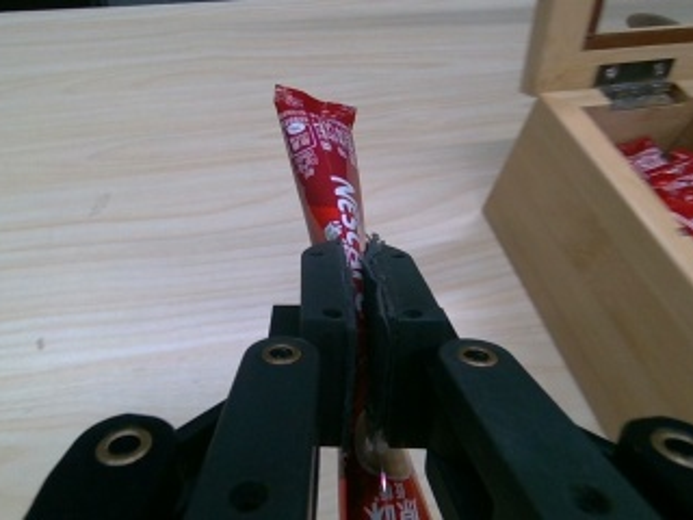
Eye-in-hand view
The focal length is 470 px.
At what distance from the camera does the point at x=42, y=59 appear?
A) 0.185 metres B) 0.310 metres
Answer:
B)
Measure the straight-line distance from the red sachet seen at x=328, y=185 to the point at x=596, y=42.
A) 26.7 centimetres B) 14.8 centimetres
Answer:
B)
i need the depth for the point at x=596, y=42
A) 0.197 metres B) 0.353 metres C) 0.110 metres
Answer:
A)
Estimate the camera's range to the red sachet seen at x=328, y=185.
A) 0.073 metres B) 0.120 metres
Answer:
B)
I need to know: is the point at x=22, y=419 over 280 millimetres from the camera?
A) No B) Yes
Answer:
A)
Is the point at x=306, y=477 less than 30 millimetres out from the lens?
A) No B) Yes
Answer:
A)
